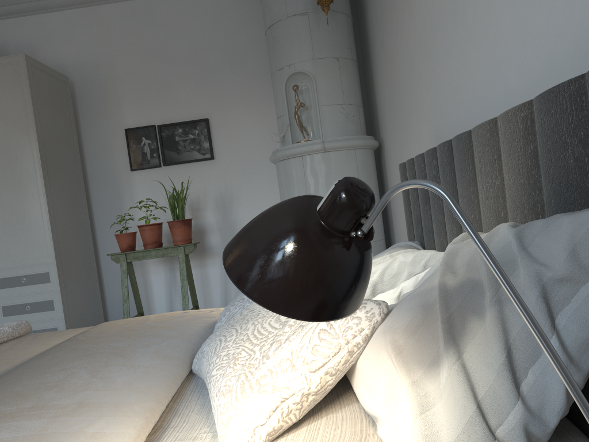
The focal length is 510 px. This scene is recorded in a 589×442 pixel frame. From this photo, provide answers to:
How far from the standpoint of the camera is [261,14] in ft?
13.3

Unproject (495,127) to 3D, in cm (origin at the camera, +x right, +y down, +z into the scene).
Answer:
(42, -21, 106)

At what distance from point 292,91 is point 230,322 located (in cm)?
258

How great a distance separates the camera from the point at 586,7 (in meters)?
0.96

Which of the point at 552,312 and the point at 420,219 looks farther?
the point at 420,219

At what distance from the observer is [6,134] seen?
3.41 m

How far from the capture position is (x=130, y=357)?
1.25 m

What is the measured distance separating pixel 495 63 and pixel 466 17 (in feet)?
0.88

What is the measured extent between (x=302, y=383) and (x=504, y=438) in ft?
1.09

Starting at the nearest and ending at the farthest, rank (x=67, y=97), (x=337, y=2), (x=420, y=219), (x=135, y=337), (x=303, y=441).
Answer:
(x=303, y=441) < (x=135, y=337) < (x=420, y=219) < (x=337, y=2) < (x=67, y=97)

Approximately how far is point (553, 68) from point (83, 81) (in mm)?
3865

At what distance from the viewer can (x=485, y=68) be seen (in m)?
1.50

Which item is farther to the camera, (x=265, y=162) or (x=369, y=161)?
(x=265, y=162)

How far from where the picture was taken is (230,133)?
13.5 ft

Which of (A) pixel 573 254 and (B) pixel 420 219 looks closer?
(A) pixel 573 254

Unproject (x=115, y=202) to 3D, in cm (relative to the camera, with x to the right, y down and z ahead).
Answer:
(-146, -22, 416)

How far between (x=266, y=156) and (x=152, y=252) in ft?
3.86

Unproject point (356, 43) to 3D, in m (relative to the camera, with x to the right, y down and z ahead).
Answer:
(0.49, -1.48, 4.04)

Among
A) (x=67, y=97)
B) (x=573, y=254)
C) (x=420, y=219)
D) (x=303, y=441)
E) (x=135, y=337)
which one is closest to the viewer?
(x=573, y=254)

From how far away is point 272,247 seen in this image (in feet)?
1.56

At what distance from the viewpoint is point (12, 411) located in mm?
993

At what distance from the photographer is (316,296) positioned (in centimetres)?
47

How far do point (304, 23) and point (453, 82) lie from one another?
1798mm
